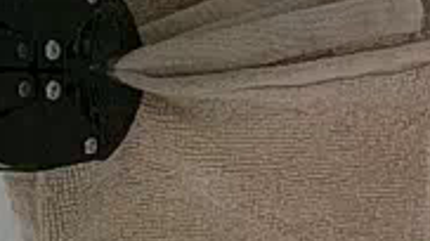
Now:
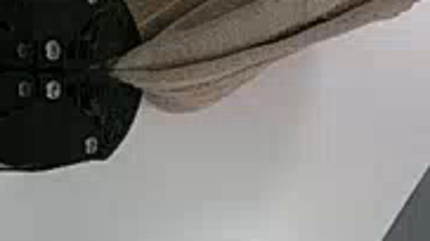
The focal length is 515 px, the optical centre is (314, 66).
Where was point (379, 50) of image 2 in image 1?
out of view
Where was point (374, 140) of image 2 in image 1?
out of view
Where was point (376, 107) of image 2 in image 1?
out of view
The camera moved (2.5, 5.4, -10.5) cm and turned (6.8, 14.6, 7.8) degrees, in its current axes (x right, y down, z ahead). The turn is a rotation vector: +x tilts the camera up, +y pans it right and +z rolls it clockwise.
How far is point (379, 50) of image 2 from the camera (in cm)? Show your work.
In image 1: out of view, so can't triangulate
Depth ~ 41.6 cm
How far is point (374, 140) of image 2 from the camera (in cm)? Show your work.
In image 1: out of view, so can't triangulate
Depth ~ 42.5 cm
